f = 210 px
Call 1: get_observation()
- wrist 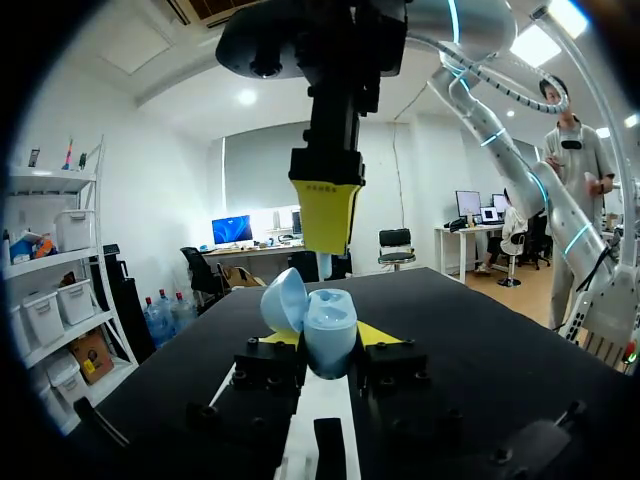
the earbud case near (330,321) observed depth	0.1 m
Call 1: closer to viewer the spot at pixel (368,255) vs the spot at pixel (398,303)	the spot at pixel (398,303)
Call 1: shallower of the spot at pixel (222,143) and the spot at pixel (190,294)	the spot at pixel (190,294)
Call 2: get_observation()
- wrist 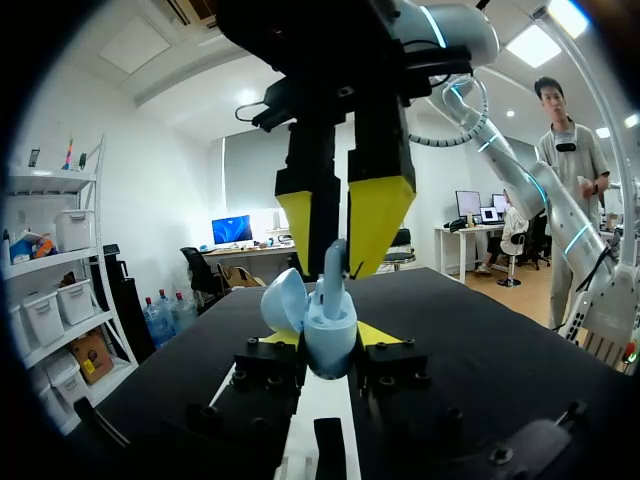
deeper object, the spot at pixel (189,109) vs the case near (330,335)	the spot at pixel (189,109)
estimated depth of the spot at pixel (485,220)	2.3 m
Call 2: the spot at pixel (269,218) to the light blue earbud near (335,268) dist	2.9 m
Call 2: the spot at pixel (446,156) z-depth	2.6 m
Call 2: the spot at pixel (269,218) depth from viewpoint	2.9 m
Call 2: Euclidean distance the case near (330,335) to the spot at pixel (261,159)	3.1 m
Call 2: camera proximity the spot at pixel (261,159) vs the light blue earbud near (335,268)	the light blue earbud near (335,268)
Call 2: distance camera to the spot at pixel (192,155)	2.4 m
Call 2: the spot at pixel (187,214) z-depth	2.3 m
